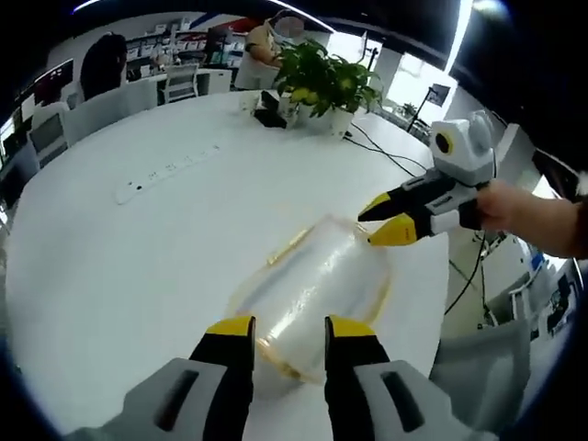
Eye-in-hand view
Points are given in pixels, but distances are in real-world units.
The spot at pixel 453,239 lies at a distance from the spot at pixel 401,163 of about 215.4cm.
The spot at pixel 391,302 lies at a distance from the spot at pixel 329,143 of about 49.7cm.
The spot at pixel 435,222 lies at a distance from the spot at pixel 344,296 of about 15.1cm.
Relative to the camera, the spot at pixel 401,163 sits at a depth of 66.3cm.
The distance between the lens and the spot at pixel 329,143 is 56.8cm.
The depth of the spot at pixel 435,222 is 14.5cm.
Looking through the camera, the spot at pixel 391,302 is about 24.9cm away.
The spot at pixel 344,296 sits 24.2cm from the camera.
